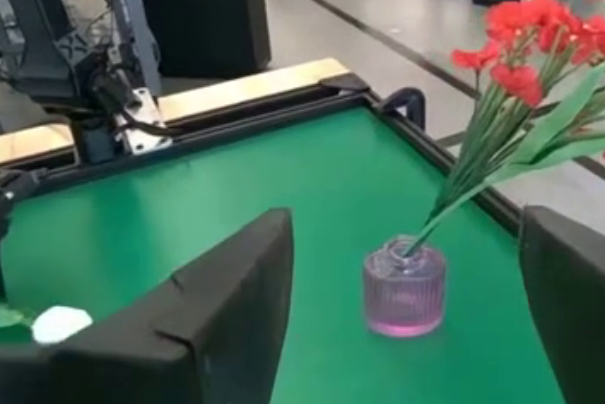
How wide is the pink vase from the gripper's point of view? (in inches) Number only.
=> 2.7
If I'm looking through this camera, how far away is the pink vase? (in inches) Number only.
=> 17.6
